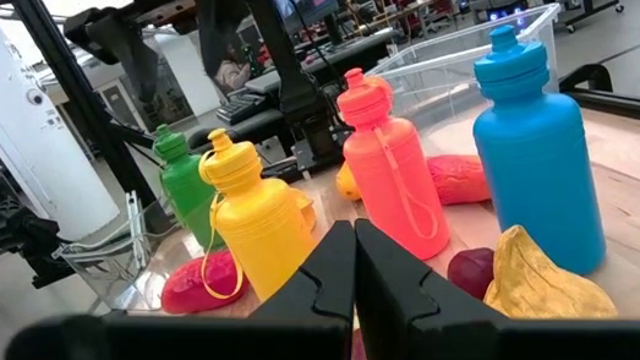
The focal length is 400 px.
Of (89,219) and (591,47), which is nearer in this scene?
(591,47)

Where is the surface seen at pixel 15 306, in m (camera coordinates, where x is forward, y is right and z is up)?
(3.247, -2.509, -1.043)

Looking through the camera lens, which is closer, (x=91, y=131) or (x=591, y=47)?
(x=91, y=131)

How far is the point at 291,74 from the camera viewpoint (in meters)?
0.701

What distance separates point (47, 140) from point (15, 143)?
0.270 metres

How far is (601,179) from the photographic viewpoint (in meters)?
0.409

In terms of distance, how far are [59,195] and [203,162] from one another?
4.538 m

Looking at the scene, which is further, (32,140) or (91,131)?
(32,140)

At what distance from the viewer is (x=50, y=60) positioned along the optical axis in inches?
25.77

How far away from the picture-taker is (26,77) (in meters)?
3.768

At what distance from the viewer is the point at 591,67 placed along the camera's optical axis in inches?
23.59

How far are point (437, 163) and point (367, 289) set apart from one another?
0.414 metres

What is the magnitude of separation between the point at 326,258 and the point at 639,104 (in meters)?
0.577

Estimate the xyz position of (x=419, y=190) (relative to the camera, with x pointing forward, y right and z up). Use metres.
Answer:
(0.380, 0.094, -0.010)

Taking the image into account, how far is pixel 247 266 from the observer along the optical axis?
361 millimetres

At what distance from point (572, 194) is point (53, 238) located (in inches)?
35.55

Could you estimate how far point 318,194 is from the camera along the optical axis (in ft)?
2.213

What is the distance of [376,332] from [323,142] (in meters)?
0.699

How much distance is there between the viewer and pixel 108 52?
1.152 feet

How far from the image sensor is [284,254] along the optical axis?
35.1 centimetres

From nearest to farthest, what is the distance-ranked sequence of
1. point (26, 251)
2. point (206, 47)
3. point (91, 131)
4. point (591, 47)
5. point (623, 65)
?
point (206, 47) < point (91, 131) < point (26, 251) < point (623, 65) < point (591, 47)

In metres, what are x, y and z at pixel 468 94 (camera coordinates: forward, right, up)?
(0.531, 0.198, 0.114)

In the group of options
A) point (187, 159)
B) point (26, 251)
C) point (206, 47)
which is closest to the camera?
point (206, 47)
